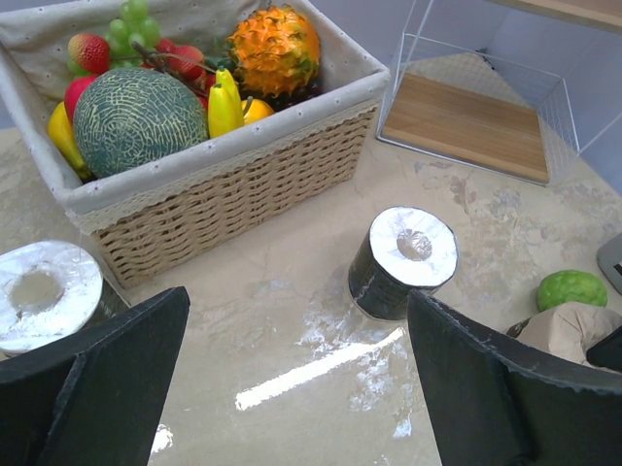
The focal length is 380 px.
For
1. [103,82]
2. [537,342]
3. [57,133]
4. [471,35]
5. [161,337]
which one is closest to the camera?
[161,337]

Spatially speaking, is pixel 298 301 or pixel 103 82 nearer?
pixel 103 82

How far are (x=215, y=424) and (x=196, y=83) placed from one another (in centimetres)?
38.4

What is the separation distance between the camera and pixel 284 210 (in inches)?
20.29

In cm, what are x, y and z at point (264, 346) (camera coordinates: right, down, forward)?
(-5.8, 12.3, 42.2)

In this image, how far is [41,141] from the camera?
30.4 centimetres

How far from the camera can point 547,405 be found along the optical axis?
2.37 inches

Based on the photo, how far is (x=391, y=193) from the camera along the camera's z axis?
0.570 metres

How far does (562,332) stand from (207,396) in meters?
0.358

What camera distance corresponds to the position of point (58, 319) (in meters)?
0.304

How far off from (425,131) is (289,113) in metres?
0.351

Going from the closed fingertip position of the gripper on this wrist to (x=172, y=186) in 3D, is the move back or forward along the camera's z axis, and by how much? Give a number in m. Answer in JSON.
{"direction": "forward", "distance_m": 0.184}

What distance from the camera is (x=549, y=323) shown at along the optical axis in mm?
371

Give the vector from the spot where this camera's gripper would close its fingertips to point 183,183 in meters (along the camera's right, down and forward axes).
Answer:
(-0.111, -0.072, 0.188)

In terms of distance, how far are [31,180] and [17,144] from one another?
7.0 cm

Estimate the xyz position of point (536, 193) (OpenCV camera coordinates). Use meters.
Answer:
(0.363, -0.070, 0.620)

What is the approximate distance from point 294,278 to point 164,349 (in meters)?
0.347

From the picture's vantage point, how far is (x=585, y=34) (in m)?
0.668

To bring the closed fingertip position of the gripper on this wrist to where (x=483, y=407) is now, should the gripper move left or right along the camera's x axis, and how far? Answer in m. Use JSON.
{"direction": "right", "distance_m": 0.045}

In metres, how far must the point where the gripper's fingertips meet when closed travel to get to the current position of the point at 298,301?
0.313

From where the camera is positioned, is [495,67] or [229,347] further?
[495,67]

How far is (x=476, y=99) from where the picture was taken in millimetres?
709

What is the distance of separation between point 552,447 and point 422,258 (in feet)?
1.114

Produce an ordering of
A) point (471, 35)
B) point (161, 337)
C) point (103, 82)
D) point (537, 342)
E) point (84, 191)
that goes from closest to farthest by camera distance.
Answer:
1. point (161, 337)
2. point (84, 191)
3. point (103, 82)
4. point (537, 342)
5. point (471, 35)

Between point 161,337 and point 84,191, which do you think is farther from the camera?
point 84,191

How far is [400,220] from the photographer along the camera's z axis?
1.352ft

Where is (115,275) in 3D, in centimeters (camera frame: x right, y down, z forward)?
(-21.4, 4.1, 39.8)
